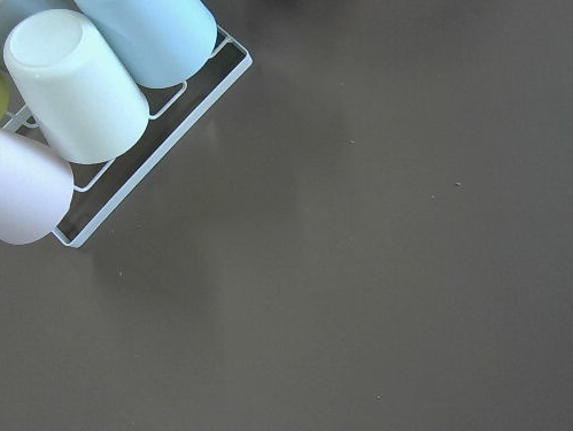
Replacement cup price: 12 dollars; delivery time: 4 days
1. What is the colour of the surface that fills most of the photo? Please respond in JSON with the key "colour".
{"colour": "grey"}
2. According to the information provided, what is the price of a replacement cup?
12 dollars
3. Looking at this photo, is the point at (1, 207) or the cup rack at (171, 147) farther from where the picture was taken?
the cup rack at (171, 147)
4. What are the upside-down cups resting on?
A wire rack
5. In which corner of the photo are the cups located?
The upper left corner
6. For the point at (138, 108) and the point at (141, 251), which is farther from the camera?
the point at (141, 251)
